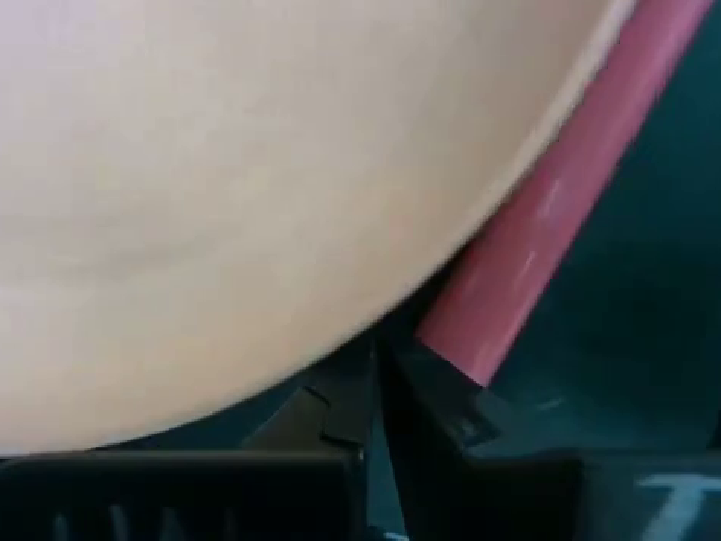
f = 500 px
Input: How far away does pixel [497, 410] sit from the point where this was shot? (Unit: cm) Just the number.
Output: 6.9
Input: Can you tell me which is farther away, pixel [694, 70] or pixel [121, 494]?
Output: pixel [694, 70]
Input: Which lies at the greater depth: pixel [95, 115] or pixel [75, 479]?
Output: pixel [95, 115]
Input: What depth does the camera see pixel [628, 334] at? (Unit: cm) Just the number.
Output: 11.1
